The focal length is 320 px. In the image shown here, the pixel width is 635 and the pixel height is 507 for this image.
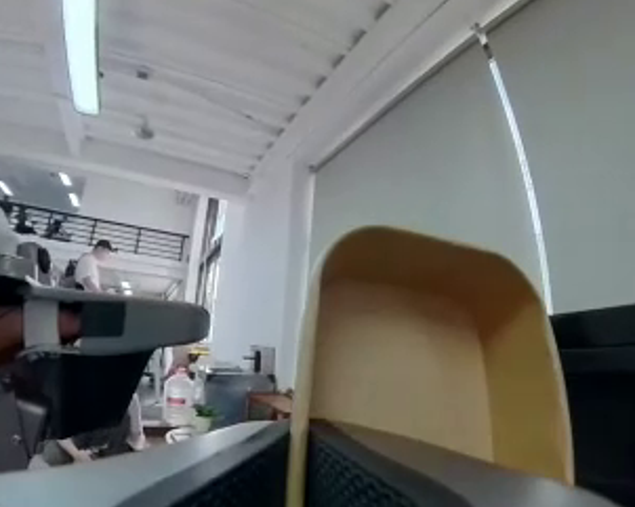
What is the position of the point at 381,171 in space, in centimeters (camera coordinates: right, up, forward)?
(40.4, 51.7, 196.4)

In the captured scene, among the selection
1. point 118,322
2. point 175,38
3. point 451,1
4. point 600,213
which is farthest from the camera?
point 175,38

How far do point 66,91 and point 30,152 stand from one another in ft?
3.615

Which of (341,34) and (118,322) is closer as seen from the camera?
(118,322)

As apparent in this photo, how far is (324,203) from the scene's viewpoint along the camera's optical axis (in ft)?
8.162

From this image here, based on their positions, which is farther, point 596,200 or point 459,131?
point 459,131

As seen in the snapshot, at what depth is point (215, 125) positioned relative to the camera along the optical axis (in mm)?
2622

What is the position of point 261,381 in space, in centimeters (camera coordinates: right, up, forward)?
(-37.7, -87.4, 205.0)

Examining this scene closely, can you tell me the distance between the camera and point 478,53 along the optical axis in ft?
4.537

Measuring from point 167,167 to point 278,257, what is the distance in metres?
1.624

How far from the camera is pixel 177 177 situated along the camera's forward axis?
10.183 ft

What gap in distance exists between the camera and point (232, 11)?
1.608 metres

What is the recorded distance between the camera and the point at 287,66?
6.663 ft

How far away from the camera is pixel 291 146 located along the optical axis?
2.605 meters

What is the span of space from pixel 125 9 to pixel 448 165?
6.845ft

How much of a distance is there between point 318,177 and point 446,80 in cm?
131.8

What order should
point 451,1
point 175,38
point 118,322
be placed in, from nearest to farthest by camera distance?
point 118,322
point 451,1
point 175,38

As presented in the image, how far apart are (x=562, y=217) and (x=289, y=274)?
179.4 cm

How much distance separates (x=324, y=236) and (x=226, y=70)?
1414mm

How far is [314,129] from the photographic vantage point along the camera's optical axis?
90.72 inches

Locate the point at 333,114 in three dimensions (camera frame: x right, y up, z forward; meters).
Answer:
(0.114, 0.974, 2.145)

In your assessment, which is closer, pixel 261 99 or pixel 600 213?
pixel 600 213

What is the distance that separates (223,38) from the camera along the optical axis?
1.794 m
